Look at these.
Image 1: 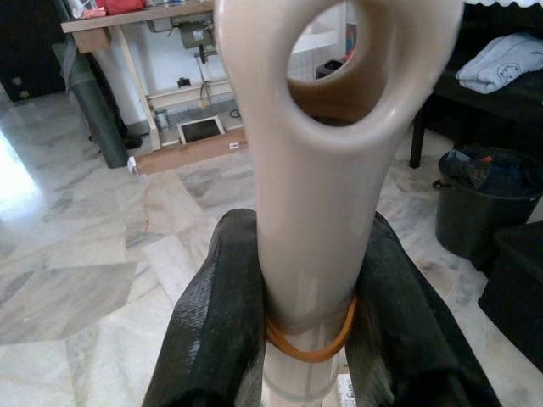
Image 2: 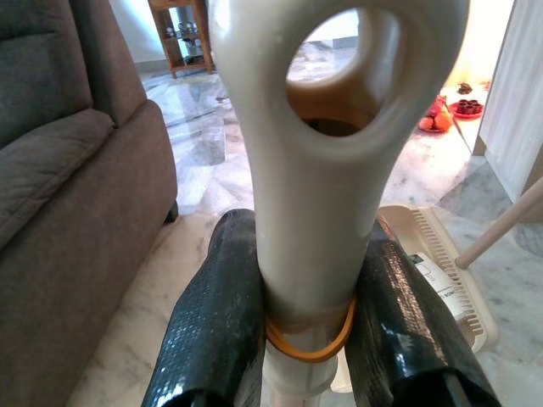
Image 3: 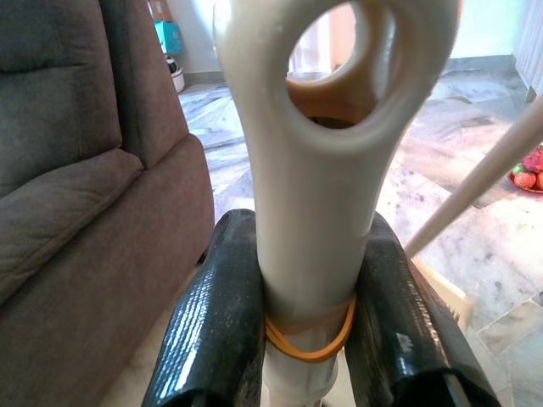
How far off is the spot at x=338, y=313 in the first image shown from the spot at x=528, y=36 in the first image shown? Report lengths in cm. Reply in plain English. Around 135.7 cm.
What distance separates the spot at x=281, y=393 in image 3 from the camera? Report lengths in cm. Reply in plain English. Approximately 8.9 cm.
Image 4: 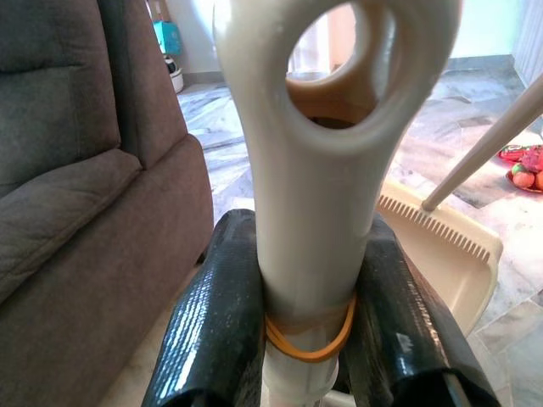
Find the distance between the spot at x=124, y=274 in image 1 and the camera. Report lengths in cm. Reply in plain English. I'd say 120.7 cm.
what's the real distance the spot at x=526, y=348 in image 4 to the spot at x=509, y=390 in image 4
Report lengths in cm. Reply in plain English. Looks like 12.2 cm.
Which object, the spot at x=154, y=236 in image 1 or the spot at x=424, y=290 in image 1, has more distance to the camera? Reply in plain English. That's the spot at x=154, y=236 in image 1.
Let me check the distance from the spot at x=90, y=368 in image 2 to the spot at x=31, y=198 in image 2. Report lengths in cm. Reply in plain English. Just about 48.2 cm.
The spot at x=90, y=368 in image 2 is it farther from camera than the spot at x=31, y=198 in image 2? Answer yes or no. Yes
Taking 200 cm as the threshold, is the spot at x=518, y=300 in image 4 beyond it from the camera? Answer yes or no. No
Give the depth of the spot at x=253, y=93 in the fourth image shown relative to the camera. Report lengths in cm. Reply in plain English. It's 6.7 cm away.
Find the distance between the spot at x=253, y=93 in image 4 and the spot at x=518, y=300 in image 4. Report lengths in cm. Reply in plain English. It comes to 107.8 cm.
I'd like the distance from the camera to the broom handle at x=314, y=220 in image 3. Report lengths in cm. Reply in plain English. 5.7 cm from the camera.
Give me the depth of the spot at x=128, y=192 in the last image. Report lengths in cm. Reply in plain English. 76.6 cm from the camera.
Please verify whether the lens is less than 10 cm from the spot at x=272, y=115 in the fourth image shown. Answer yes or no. Yes
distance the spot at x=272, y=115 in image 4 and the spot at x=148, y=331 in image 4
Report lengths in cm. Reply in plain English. Roughly 93.0 cm.
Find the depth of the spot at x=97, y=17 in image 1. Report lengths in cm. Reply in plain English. Roughly 145.9 cm from the viewpoint.
